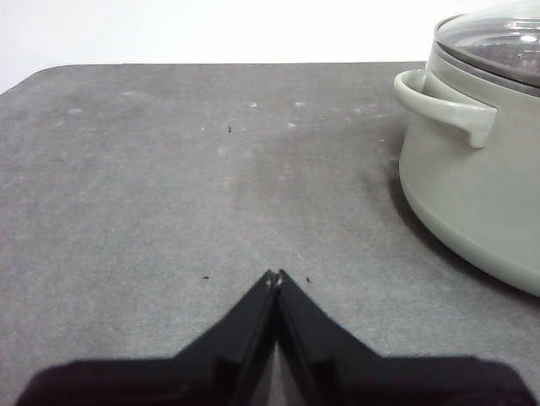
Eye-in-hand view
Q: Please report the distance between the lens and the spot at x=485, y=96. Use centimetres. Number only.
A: 21.7
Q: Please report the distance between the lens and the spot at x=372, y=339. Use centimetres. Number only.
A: 23.7
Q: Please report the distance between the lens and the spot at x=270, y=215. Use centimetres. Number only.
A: 33.9
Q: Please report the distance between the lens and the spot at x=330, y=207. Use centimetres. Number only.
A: 34.8
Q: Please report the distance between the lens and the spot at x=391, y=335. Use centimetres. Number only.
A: 23.9
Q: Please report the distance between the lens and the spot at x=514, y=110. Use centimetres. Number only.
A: 20.5
